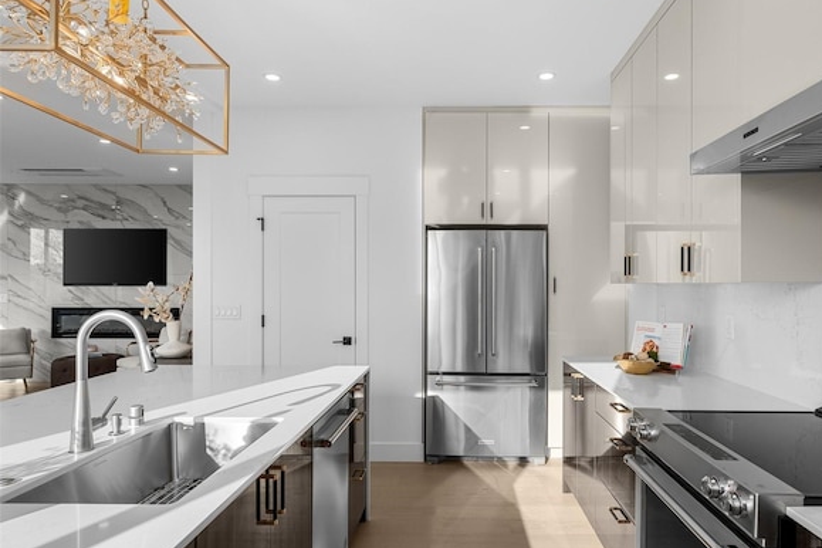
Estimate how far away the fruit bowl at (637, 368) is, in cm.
280.5
